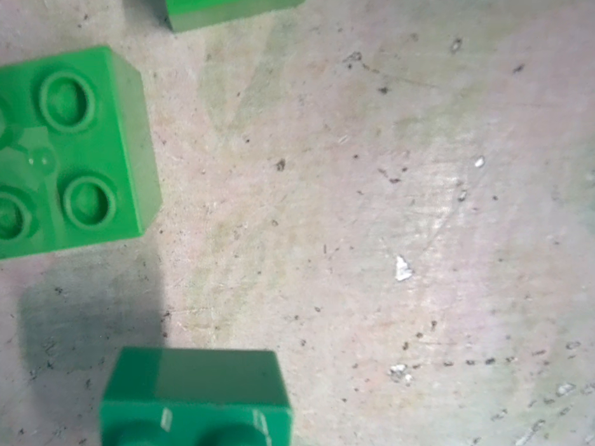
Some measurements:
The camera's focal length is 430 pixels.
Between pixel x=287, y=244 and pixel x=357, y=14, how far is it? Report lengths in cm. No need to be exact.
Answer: Around 5 centimeters.
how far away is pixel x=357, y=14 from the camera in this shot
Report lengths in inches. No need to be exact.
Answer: Around 4 inches.
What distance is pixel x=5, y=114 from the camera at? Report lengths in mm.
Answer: Around 63 millimeters.
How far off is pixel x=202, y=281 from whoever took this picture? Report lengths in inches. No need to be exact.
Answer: Around 5 inches.
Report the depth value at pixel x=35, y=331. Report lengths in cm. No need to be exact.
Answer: Around 11 centimeters.
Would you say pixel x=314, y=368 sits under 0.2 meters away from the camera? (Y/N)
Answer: Y.
